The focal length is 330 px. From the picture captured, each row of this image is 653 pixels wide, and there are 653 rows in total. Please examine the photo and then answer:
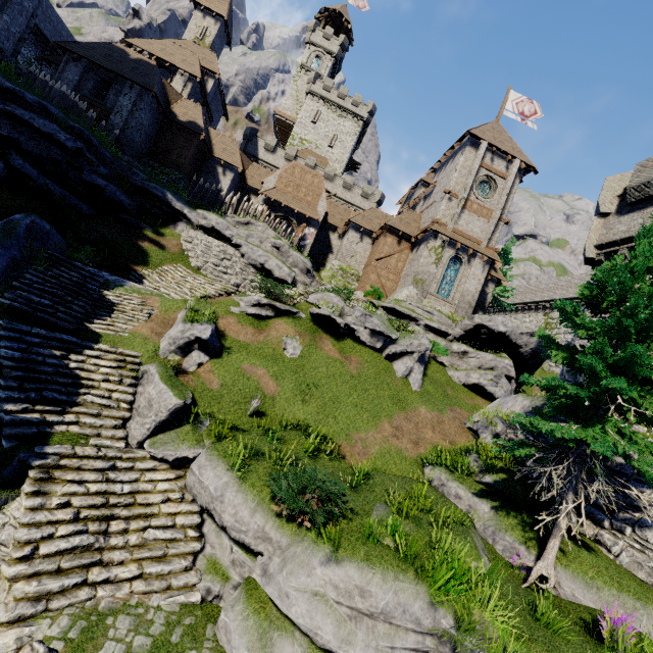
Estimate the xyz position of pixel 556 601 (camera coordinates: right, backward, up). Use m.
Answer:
(5.71, -8.10, -6.82)

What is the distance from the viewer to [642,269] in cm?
889

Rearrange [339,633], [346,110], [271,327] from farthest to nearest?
[346,110] > [271,327] > [339,633]

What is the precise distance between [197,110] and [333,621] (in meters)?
35.0

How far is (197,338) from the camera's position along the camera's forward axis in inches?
512

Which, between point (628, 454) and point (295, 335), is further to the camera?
point (295, 335)

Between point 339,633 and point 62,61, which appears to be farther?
point 62,61

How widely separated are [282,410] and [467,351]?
14.8 metres

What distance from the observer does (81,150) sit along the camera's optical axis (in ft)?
55.2

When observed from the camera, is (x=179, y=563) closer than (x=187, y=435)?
Yes

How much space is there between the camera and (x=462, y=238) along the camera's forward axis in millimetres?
27812

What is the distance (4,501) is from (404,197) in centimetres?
4193

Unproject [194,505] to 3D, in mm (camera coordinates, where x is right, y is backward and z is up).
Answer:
(-3686, -9109, -4996)

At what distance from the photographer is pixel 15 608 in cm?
595

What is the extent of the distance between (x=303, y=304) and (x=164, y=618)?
1428cm

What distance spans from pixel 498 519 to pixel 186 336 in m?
12.5

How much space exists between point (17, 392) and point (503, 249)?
39.1 m

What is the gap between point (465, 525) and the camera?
9.27 metres

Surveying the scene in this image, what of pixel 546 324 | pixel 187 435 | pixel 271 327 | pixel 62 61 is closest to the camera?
pixel 187 435

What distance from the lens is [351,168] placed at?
2338 inches

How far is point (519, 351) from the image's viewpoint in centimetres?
2316

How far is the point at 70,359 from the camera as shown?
1069 centimetres

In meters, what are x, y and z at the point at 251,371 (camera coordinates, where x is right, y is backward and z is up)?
(-3.20, -13.95, -1.94)
